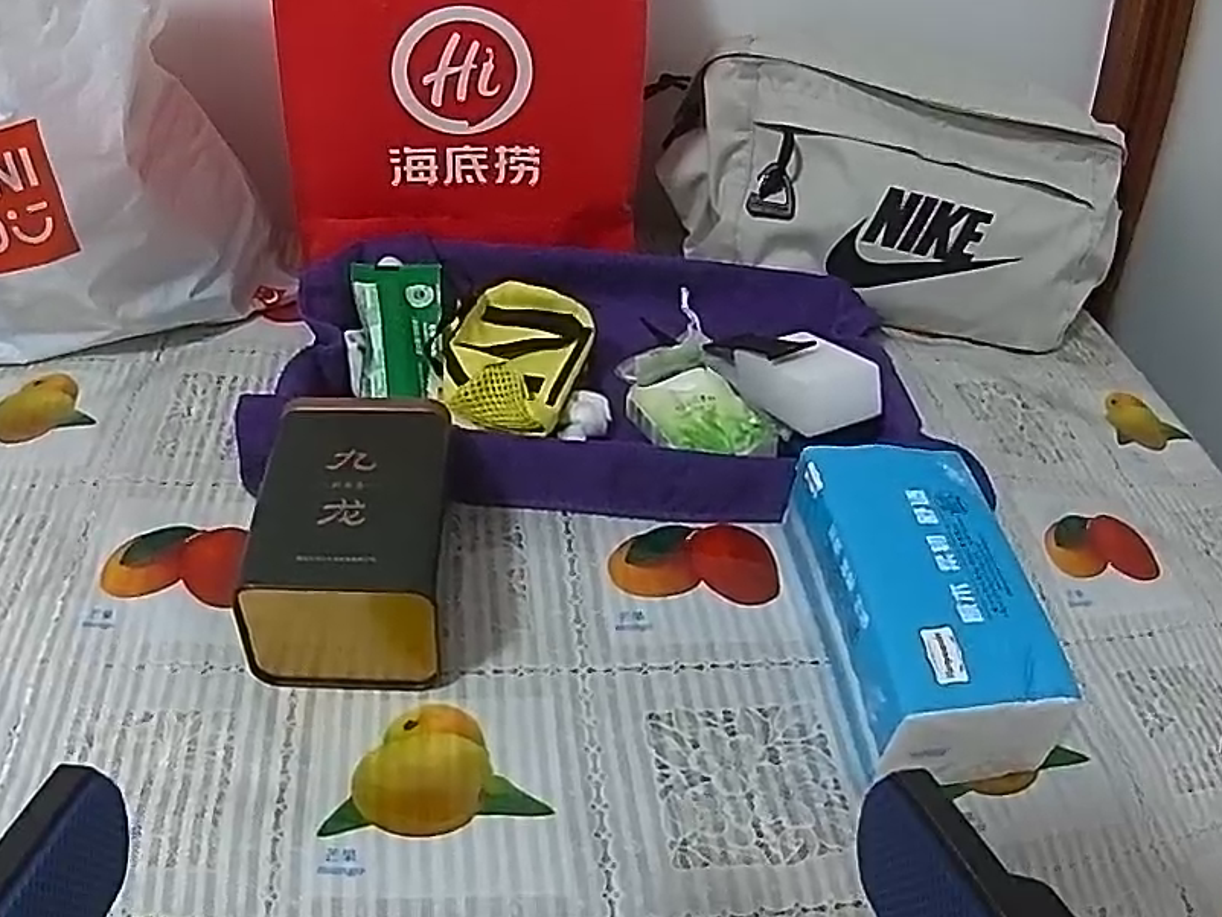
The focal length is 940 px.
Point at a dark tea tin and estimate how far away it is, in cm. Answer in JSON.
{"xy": [343, 539], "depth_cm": 36.5}
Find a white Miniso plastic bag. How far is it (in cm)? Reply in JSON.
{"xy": [22, 143], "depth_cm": 43.7}
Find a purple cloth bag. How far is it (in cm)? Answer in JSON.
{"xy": [587, 479], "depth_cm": 45.8}
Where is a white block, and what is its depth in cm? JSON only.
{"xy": [814, 380], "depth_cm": 48.1}
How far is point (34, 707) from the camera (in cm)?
37.2
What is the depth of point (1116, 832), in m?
0.325
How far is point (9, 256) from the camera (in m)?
0.485
